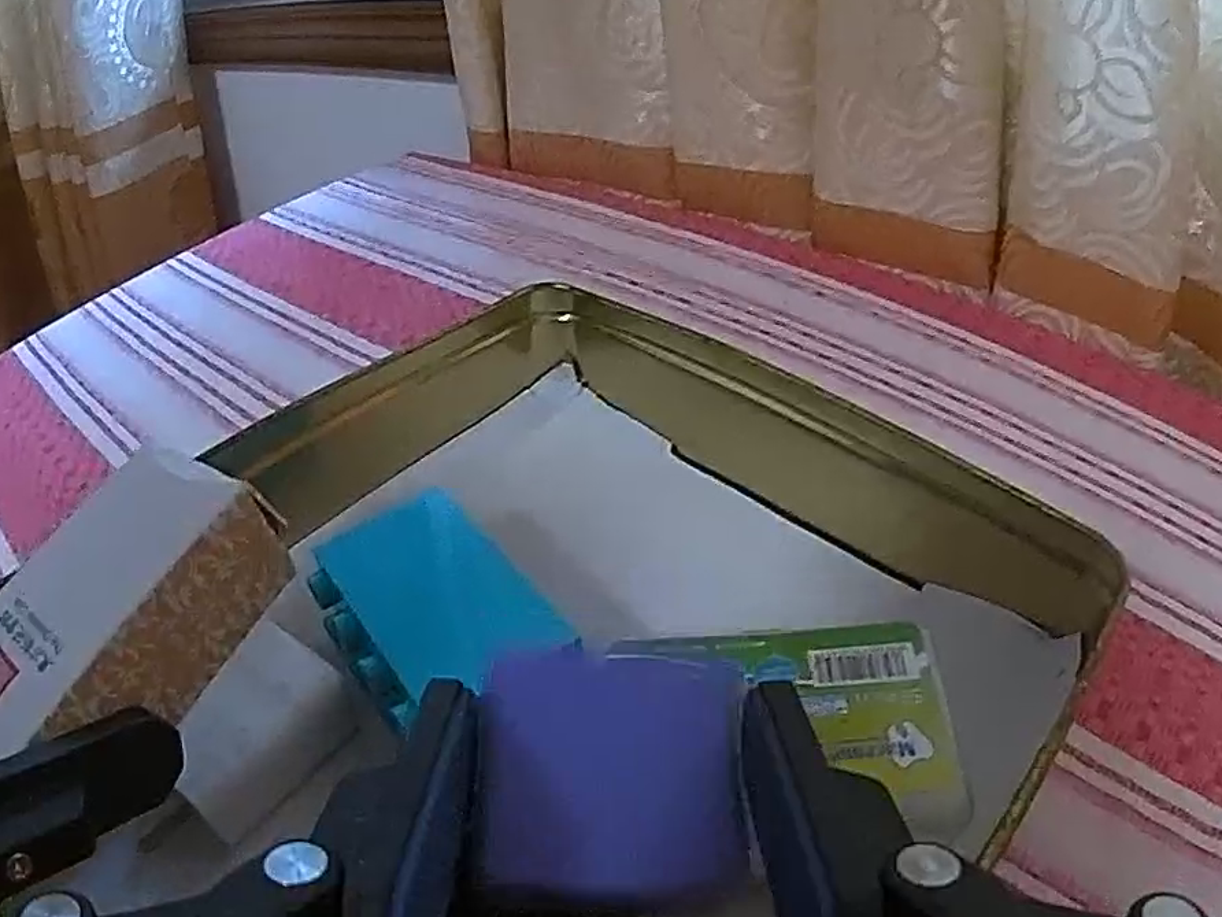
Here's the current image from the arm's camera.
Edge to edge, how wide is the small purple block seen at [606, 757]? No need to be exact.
Best guess: 0.03 metres.
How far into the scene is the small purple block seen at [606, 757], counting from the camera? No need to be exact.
Around 0.11 metres.
